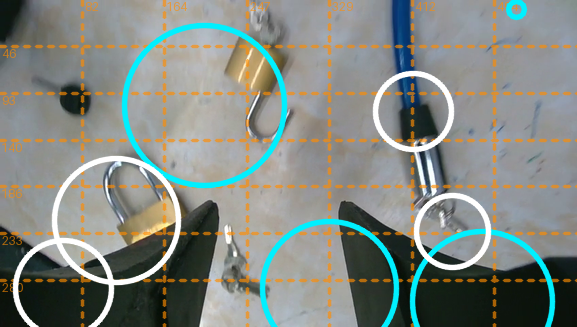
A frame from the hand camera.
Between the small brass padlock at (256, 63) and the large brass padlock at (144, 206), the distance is 16.7 cm.
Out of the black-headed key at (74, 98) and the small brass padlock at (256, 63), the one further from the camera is the black-headed key.
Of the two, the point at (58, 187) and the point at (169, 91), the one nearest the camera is the point at (169, 91).
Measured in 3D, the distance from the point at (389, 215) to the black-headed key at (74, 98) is 28.4 cm.
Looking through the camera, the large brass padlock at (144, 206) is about 26.9 cm away.
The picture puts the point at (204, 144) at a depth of 24.5 cm.
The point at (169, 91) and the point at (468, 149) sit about 23.5 cm from each other.
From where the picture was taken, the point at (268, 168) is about 23.8 cm away.
